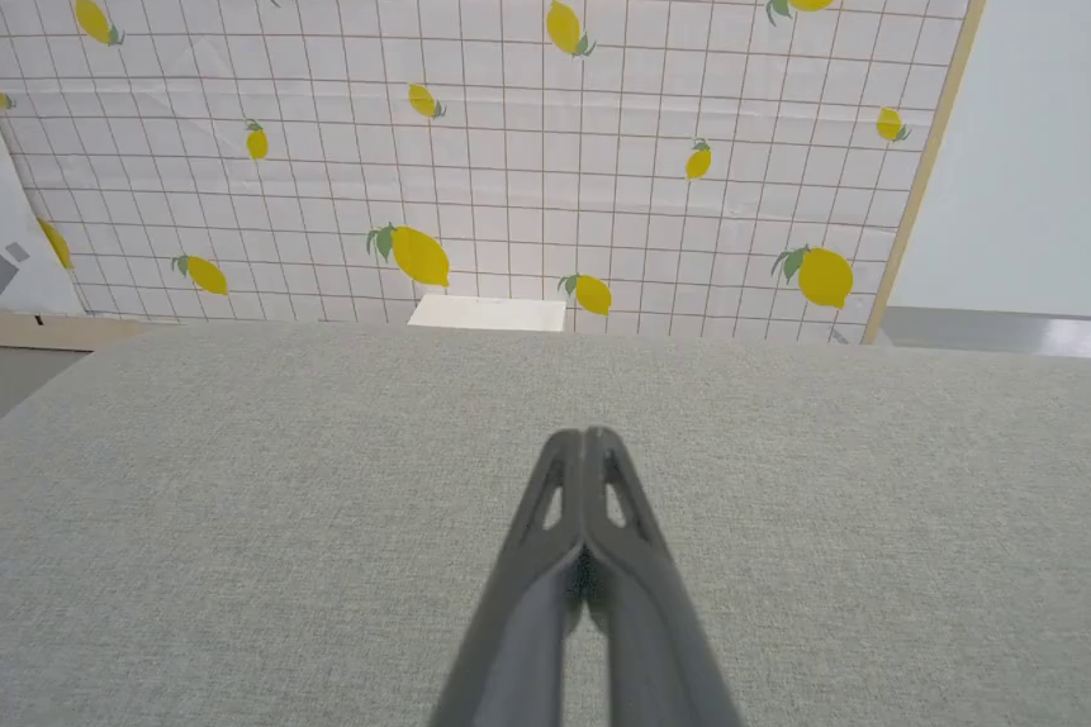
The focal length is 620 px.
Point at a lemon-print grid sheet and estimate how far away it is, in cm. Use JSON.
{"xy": [255, 118], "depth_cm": 81.4}
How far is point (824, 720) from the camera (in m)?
0.198
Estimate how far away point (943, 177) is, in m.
0.969
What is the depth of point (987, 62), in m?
0.876
